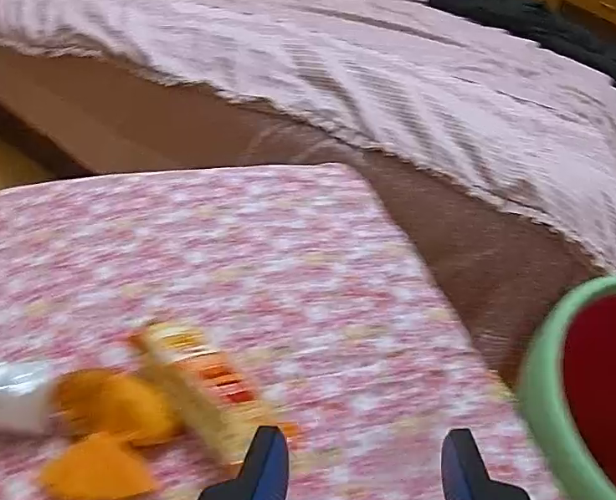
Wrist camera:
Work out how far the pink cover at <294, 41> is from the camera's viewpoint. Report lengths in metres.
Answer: 0.883
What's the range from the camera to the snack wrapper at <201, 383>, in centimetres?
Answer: 22.2
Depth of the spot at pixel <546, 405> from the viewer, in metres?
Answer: 0.262
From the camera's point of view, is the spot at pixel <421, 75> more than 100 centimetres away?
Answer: no
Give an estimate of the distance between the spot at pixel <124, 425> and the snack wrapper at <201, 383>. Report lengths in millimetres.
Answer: 42
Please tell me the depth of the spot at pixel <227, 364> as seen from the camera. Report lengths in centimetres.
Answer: 24.5
